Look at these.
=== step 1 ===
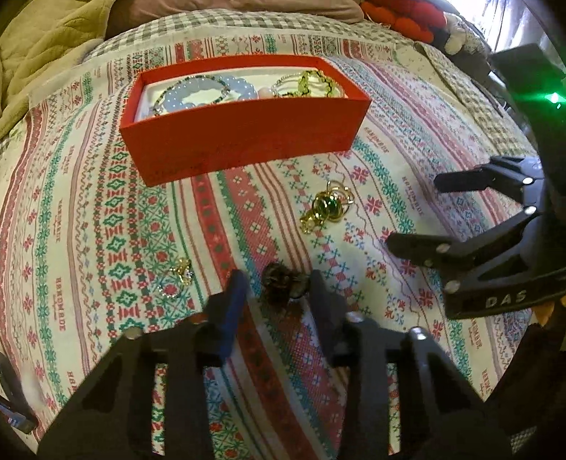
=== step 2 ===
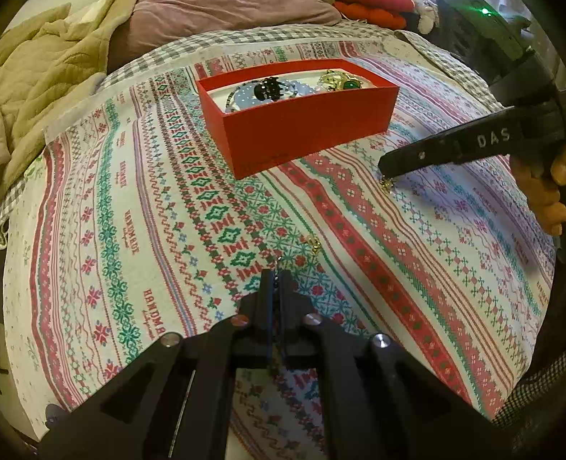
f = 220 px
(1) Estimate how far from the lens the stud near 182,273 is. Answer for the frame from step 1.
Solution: 12 cm
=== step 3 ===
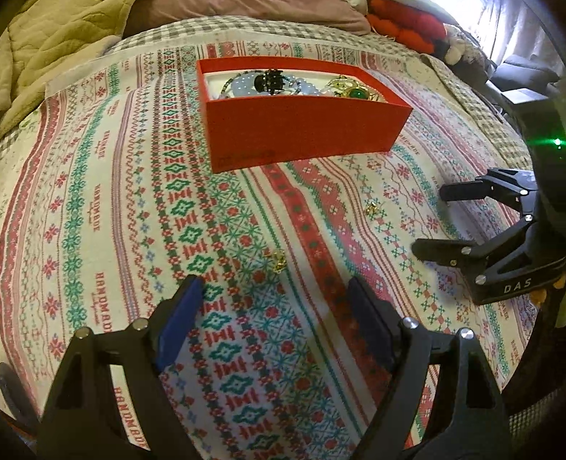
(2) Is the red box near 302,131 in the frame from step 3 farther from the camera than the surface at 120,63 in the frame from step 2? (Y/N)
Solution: N
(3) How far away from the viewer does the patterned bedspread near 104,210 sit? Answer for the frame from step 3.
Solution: 11 cm
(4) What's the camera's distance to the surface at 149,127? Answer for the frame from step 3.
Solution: 16 cm
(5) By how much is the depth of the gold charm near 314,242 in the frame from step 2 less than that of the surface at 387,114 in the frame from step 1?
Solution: 9 cm
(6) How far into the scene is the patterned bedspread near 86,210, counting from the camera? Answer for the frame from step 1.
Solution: 12 cm
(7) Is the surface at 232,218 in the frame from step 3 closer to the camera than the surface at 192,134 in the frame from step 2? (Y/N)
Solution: Y
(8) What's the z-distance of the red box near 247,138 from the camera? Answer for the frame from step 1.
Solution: 14 cm
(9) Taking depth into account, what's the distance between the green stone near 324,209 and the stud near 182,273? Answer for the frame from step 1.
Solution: 10 cm
